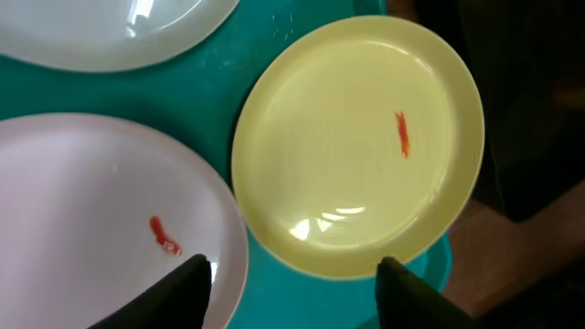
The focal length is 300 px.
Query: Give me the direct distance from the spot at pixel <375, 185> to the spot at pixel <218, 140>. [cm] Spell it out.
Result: Twelve centimetres.
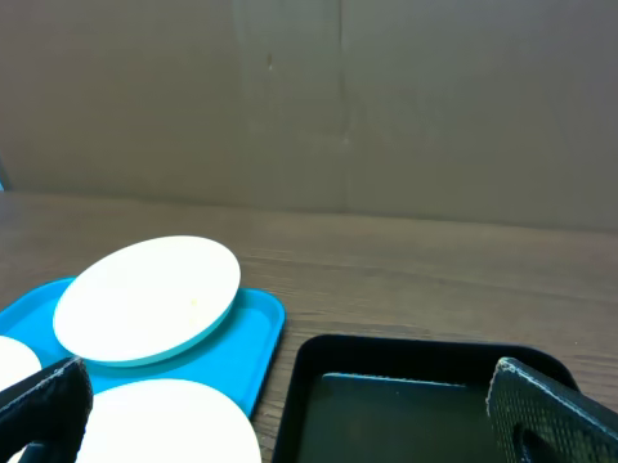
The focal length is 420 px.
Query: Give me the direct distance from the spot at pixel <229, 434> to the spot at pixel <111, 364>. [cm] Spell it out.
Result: Fourteen centimetres.
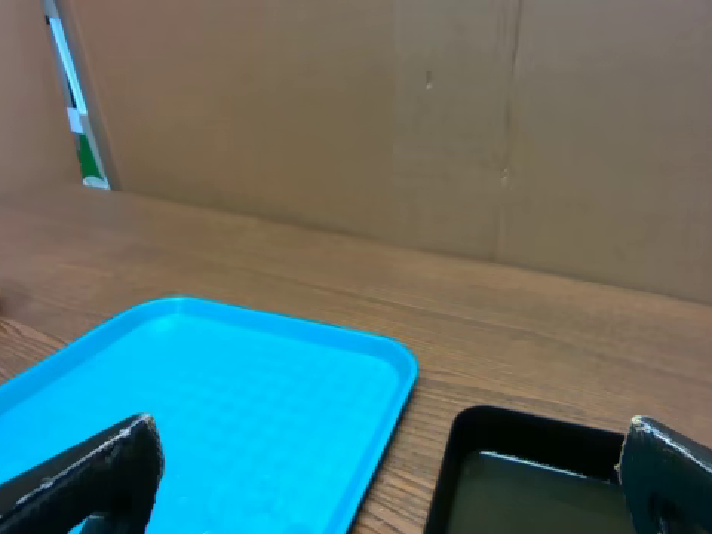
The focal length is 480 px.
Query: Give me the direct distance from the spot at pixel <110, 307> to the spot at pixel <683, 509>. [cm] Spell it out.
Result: Fifty-six centimetres.
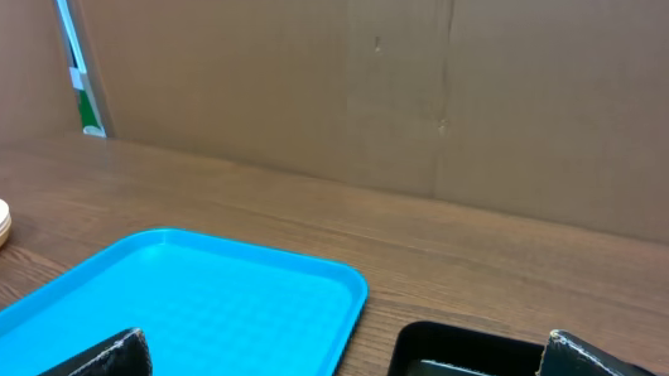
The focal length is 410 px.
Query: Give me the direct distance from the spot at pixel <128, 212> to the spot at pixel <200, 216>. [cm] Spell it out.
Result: Eleven centimetres.
